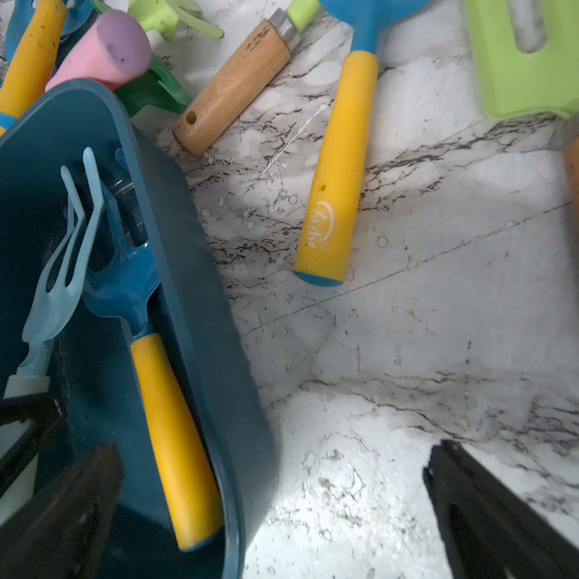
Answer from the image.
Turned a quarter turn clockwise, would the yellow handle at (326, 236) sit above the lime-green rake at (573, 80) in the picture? yes
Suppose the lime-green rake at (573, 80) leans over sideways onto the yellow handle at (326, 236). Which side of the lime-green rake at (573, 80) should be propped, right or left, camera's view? left
